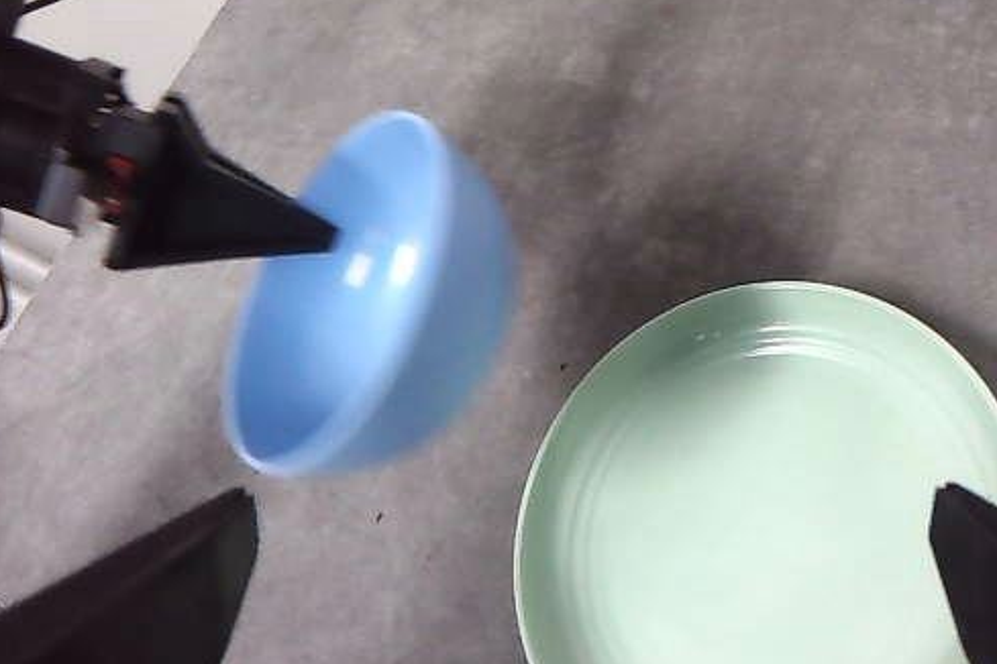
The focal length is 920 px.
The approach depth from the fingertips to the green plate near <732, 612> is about 7 inches.
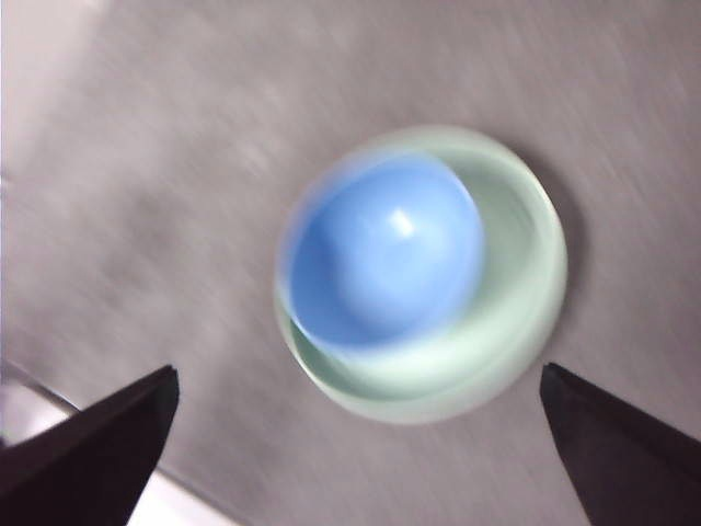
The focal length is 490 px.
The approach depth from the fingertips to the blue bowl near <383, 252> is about 9 inches.
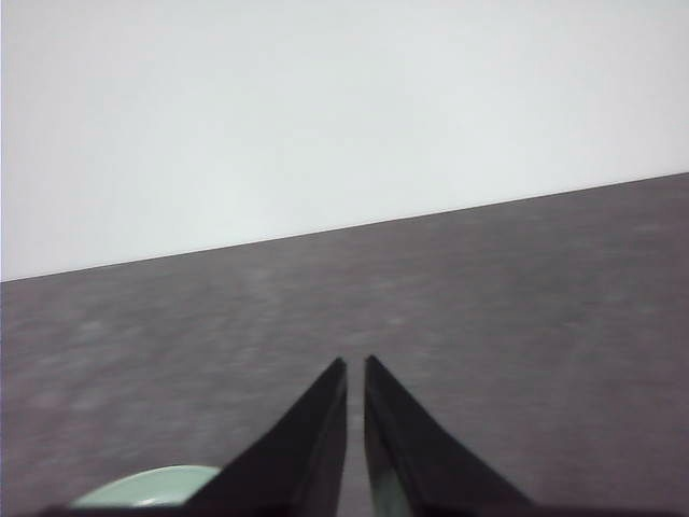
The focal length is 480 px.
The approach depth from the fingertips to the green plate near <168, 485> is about 6 inches.
